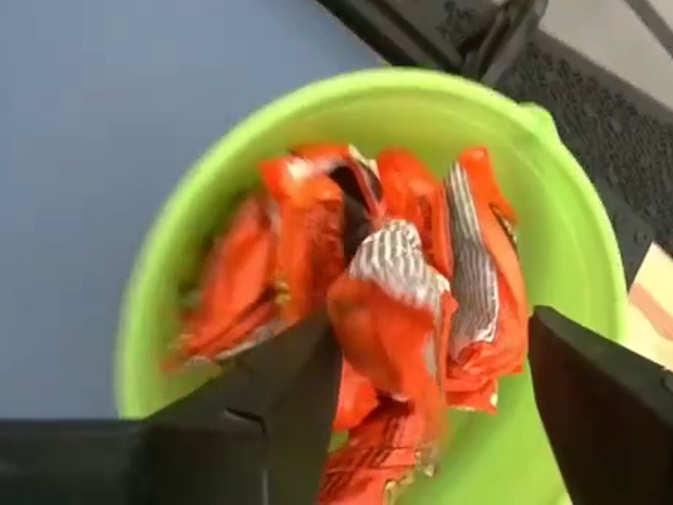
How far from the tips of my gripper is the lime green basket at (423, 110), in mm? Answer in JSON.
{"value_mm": 62}
